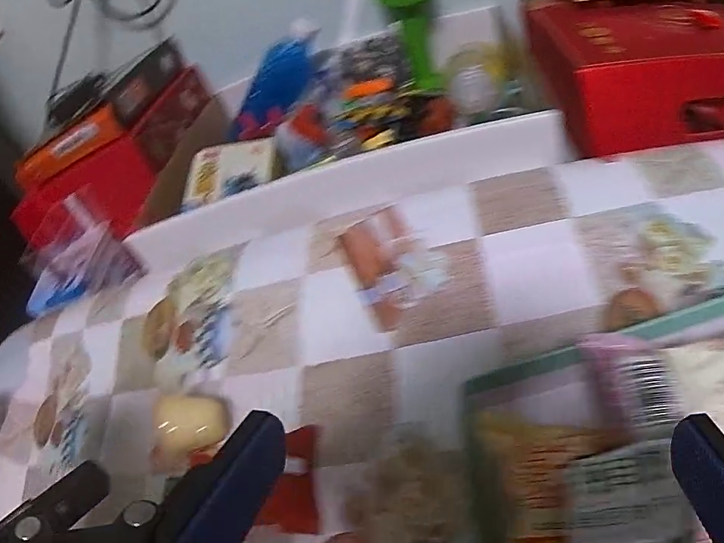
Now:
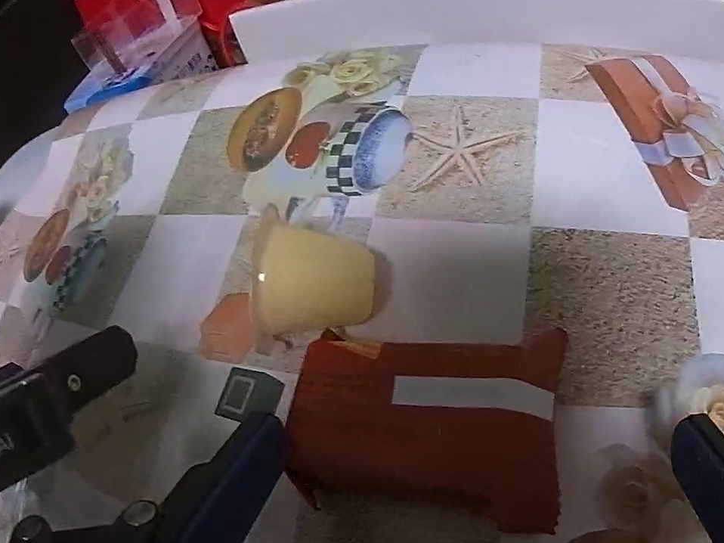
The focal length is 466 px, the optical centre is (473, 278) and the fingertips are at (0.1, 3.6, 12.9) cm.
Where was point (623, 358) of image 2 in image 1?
[351, 435]
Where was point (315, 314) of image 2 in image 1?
[195, 440]
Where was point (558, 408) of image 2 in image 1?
[315, 468]
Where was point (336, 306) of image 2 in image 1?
[205, 433]
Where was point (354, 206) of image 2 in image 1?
[213, 373]
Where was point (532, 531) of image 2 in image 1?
[307, 535]
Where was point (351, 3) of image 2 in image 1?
[196, 221]
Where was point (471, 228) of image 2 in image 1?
[270, 374]
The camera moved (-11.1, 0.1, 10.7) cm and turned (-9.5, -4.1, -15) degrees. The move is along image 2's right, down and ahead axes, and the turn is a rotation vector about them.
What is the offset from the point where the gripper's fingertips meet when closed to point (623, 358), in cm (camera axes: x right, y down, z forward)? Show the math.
Match in image 1: (351, 435)
Lens distortion: too large to triangulate
Estimated depth ≈ 14.0 cm
Right of the camera ≈ 4.7 cm
Down from the camera ≈ 2.5 cm
Offset = (right, down, depth) - fingertips = (4.7, 2.5, 14.0) - (0.1, 3.6, 12.9) = (4.6, -1.1, 1.1) cm
Between the fingers? maybe
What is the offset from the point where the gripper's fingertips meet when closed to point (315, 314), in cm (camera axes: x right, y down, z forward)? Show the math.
Match in image 1: (195, 440)
Lens distortion: too large to triangulate
Estimated depth ≈ 14.0 cm
Right of the camera ≈ -5.0 cm
Down from the camera ≈ 1.2 cm
Offset = (right, down, depth) - fingertips = (-5.0, 1.2, 14.0) - (0.1, 3.6, 12.9) = (-5.1, -2.4, 1.1) cm
Between the fingers? no
